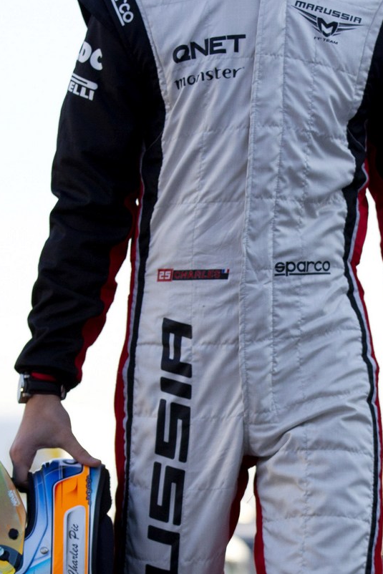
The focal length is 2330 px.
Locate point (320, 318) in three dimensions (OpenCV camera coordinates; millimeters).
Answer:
(224, 55, 4047)

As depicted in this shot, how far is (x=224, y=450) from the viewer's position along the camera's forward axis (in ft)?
13.3

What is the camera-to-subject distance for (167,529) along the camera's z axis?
4055mm

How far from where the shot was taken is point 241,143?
162 inches

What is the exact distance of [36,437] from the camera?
4164 millimetres

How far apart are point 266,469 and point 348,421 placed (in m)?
0.17

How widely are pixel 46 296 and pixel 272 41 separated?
24.0 inches

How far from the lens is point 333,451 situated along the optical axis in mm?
4005

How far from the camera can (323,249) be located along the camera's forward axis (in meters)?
4.10

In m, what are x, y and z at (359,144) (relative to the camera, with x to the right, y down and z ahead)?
(0.30, -0.26, 4.22)

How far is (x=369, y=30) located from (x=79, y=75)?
0.54 meters

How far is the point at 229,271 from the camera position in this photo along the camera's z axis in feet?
13.4

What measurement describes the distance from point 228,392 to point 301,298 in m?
0.21

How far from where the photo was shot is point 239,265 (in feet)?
13.3

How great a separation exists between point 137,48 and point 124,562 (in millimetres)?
930

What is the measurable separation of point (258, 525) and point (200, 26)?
896 mm

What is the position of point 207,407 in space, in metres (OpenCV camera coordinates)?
(0.03, 0.21, 4.05)

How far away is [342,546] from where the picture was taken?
3990 millimetres
